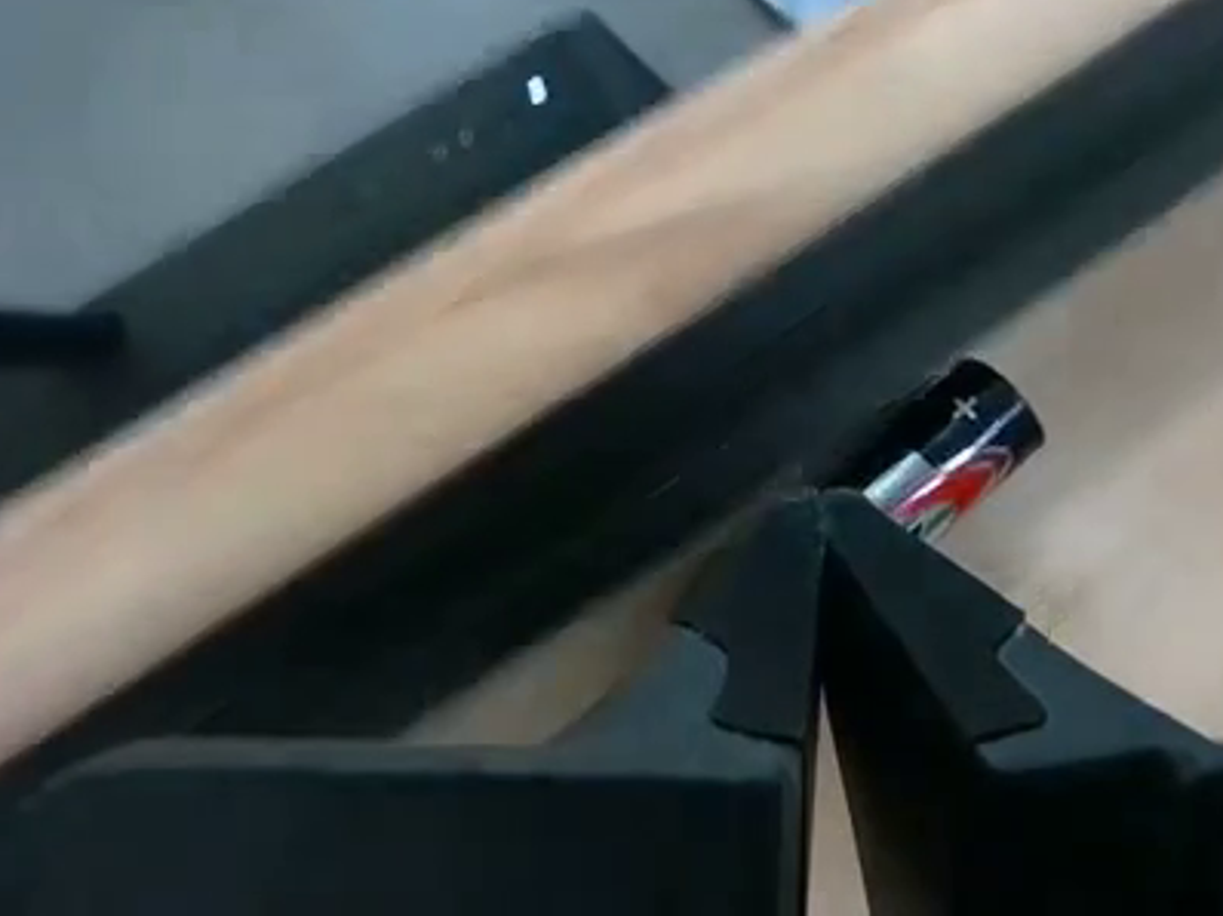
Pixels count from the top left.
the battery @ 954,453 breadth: 0.5 inches
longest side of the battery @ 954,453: 0.7 inches
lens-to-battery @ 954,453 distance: 3.9 inches
